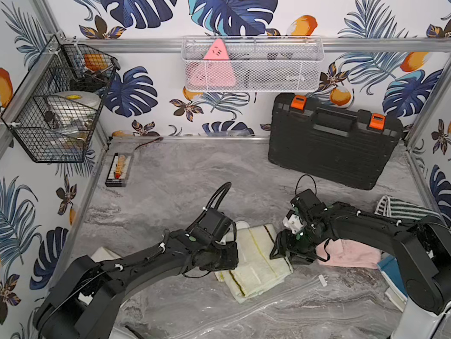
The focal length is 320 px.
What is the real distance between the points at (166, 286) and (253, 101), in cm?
67.1
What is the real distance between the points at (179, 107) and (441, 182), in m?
0.95
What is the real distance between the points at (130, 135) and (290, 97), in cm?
67.5
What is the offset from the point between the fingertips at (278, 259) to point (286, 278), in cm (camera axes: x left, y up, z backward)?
-1.7, -4.0, 3.4
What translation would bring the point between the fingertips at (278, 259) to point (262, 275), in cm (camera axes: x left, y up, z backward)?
4.8, -2.9, 4.5
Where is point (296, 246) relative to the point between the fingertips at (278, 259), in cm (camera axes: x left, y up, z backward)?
-3.6, 5.8, 8.6
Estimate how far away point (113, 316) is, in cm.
46.1
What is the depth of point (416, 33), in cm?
94.4
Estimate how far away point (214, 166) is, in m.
1.16
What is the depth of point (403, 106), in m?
1.16
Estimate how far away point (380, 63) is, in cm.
101.9
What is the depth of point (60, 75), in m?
0.99
